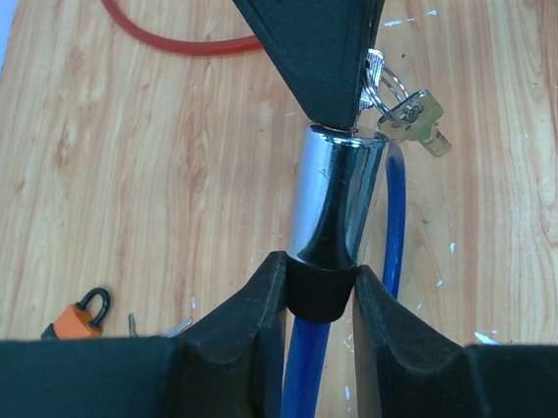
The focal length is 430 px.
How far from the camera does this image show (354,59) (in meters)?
0.107

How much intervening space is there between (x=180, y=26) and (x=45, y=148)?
0.212 metres

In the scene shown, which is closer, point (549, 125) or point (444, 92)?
point (549, 125)

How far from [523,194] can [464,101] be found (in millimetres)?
81

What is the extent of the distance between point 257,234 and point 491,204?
183mm

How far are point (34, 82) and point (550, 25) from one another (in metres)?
0.567

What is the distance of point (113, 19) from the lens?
0.520m

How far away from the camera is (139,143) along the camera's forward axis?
44.9 cm

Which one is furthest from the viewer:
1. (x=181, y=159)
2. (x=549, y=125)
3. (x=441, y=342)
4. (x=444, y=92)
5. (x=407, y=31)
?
(x=181, y=159)

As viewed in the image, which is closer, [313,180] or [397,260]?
[313,180]

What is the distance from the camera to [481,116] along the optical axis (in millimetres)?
290

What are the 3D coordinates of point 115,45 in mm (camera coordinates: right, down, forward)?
(-182, -184, 506)

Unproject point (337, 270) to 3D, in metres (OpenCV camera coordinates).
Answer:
(0.017, 0.018, 0.124)

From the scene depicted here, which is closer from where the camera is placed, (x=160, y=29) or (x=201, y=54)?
(x=201, y=54)

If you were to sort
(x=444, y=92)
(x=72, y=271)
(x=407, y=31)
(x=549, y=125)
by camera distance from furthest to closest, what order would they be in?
1. (x=72, y=271)
2. (x=407, y=31)
3. (x=444, y=92)
4. (x=549, y=125)

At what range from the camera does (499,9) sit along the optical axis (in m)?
0.302

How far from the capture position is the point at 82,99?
1.674 feet

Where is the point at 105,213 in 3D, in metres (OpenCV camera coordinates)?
(-0.171, 0.005, 0.447)

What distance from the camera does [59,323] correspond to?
411 mm

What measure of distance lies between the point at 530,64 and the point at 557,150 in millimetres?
68

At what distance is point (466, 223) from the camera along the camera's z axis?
27.8 cm

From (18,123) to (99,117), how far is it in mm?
141

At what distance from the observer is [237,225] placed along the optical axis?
0.368m
